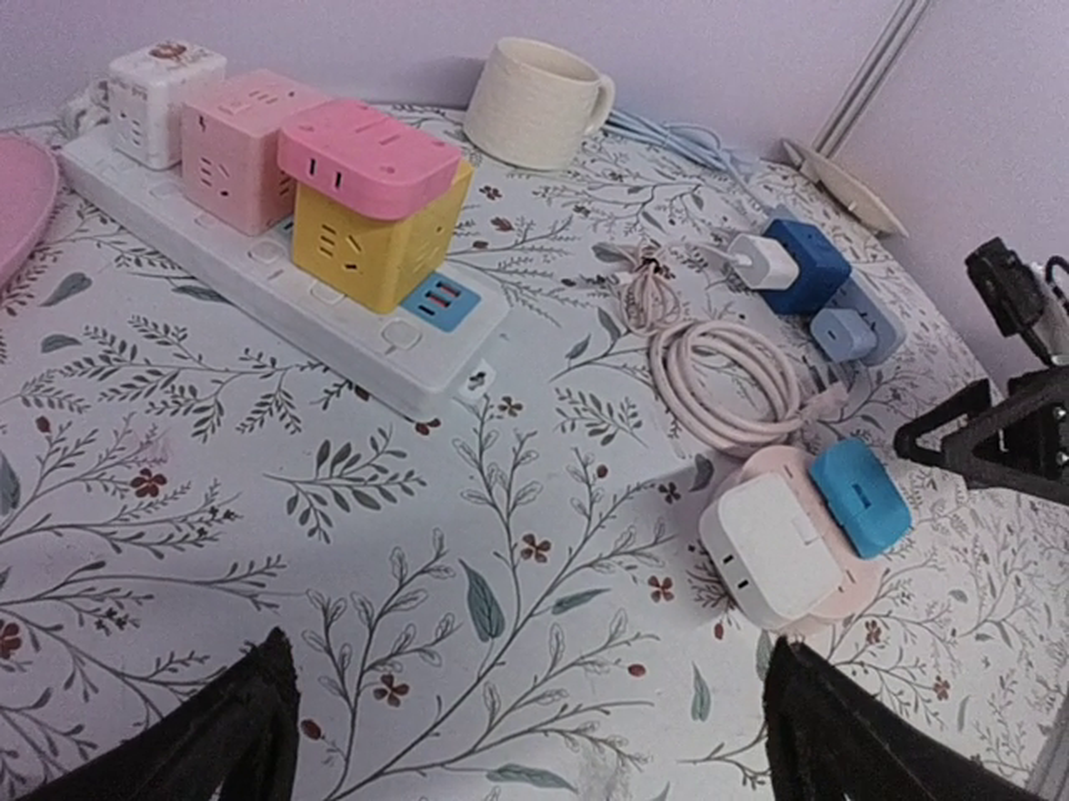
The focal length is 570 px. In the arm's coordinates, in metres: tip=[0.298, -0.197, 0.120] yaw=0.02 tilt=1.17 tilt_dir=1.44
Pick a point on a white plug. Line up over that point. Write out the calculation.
White plug: at (759, 259)
Spot straight below the gripper: (424, 734)
Error right in the image ≈ 0.203 m
Error up in the image ≈ 0.308 m
Image right, in the arm's axes = (cos(yaw), sin(yaw)) = (cos(0.02), sin(0.02)) = (1.000, 0.020)
Image up, in the arm's axes = (-sin(yaw), cos(yaw)) = (-0.020, 1.000)
Move = error right × image right + error up × image up = 0.203 × (1.000, 0.020) + 0.308 × (-0.020, 1.000) = (0.197, 0.312) m
Target = tip + move = (0.298, -0.197) + (0.197, 0.312) = (0.495, 0.115) m
Length of the move = √(0.197² + 0.312²) = 0.369 m
Lined up before moving (within 0.02 m)? 0.369 ≥ 0.02, so no
